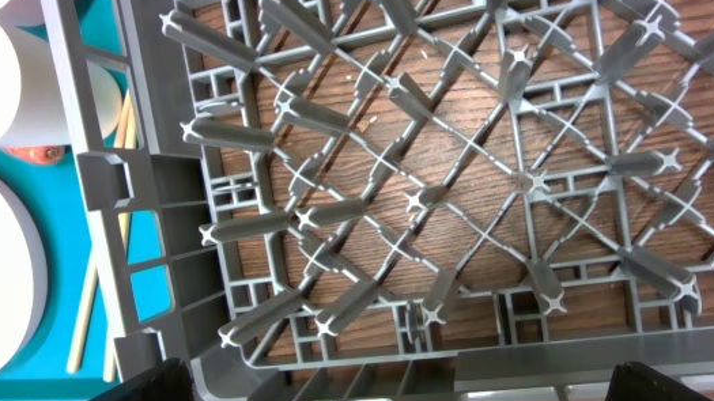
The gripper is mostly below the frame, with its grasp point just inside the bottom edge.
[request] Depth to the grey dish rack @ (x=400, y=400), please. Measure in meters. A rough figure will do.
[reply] Around 0.24 metres
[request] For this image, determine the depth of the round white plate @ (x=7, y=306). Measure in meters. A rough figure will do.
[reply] Around 0.35 metres
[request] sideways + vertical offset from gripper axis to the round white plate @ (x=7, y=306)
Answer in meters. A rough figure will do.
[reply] Left 0.32 metres, down 0.14 metres
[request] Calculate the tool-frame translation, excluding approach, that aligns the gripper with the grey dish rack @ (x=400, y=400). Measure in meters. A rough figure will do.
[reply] Left 0.00 metres, down 0.12 metres
